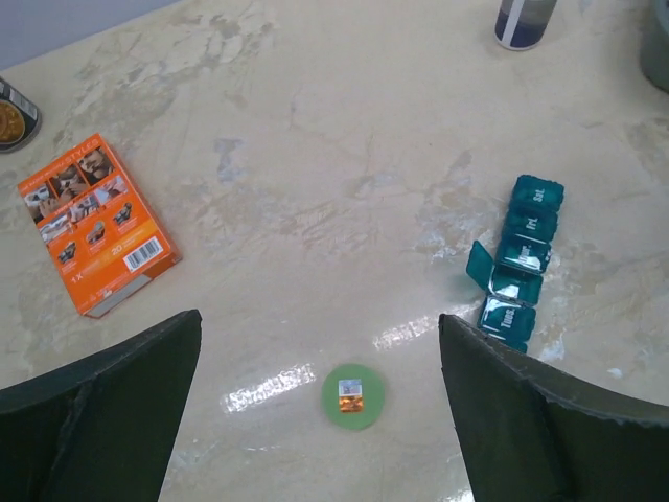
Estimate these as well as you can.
Query: Depth comparison between the surface at (62, 105) and the surface at (585, 303): which is farther? Answer in JSON.
Result: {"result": "surface at (62, 105)"}
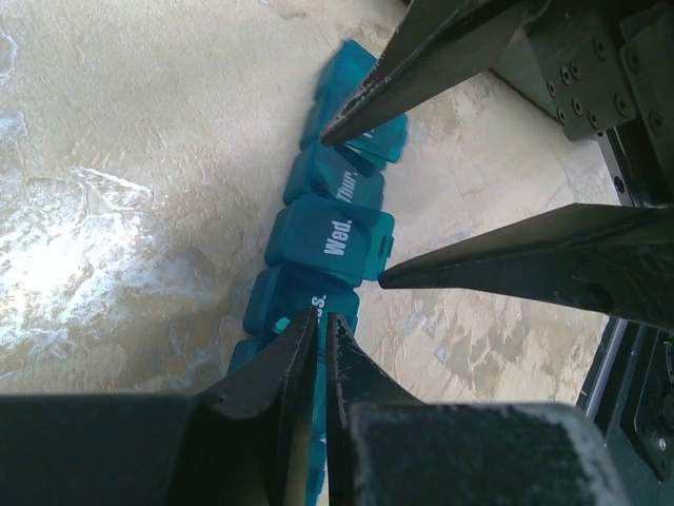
Query: Depth comparison between the surface at (118, 82) and the surface at (17, 424): which is farther? Answer in JSON.
Result: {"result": "surface at (118, 82)"}
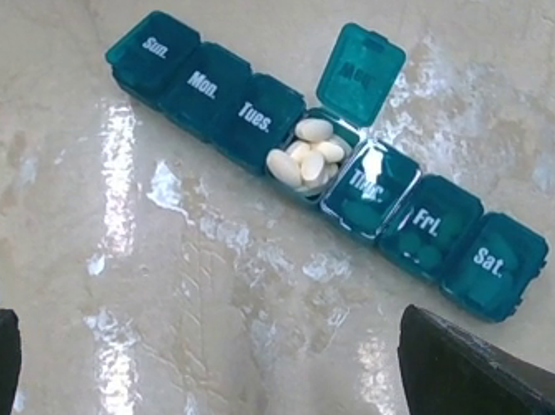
Query: Depth comparison between the surface at (554, 386) and the surface at (287, 399): which is farther? Answer in JSON.
Result: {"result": "surface at (287, 399)"}
